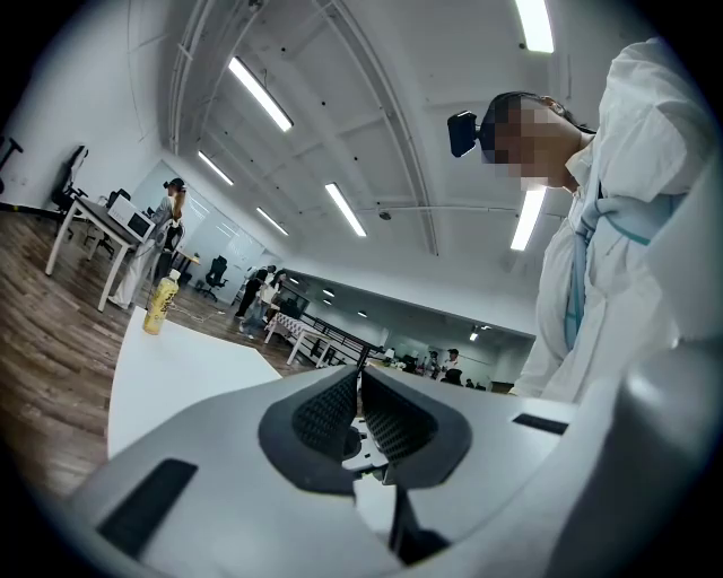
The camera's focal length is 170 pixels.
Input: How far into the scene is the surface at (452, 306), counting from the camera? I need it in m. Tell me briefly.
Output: In this image, the depth of the surface at (452, 306) is roughly 3.061 metres.
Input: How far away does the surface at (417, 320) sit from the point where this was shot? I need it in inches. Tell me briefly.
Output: The surface at (417, 320) has a depth from the camera of 189.1 inches.
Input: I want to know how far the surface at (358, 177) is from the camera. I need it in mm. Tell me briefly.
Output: The estimated depth of the surface at (358, 177) from the camera is 2808 millimetres.
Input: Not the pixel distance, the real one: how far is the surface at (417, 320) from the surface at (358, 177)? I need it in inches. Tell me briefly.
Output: The distance separating the surface at (417, 320) and the surface at (358, 177) is roughly 155.7 inches.
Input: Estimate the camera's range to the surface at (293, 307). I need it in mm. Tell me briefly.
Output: Relative to the camera, the surface at (293, 307) sits at a depth of 3709 millimetres.
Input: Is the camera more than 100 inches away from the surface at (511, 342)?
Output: yes
